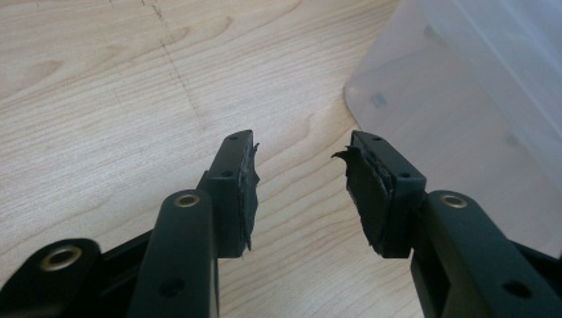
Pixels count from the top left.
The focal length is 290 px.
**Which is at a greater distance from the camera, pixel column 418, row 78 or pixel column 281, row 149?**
Pixel column 281, row 149

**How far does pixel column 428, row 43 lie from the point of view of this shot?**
13.3cm

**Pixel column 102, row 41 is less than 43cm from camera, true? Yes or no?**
Yes

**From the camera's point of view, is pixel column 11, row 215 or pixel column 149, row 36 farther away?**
Pixel column 149, row 36

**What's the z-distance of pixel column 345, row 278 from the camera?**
17.0cm

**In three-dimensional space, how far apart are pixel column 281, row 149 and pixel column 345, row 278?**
8.8cm

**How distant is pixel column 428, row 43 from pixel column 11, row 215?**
22.5cm

